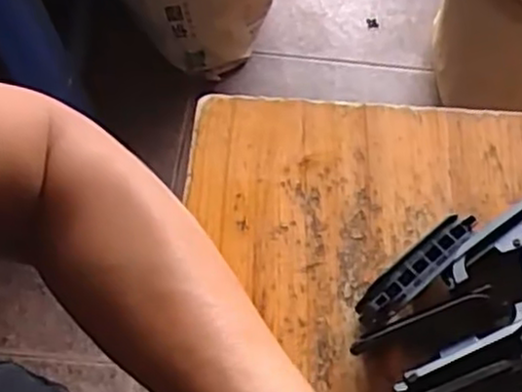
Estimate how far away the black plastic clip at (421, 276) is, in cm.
33.8
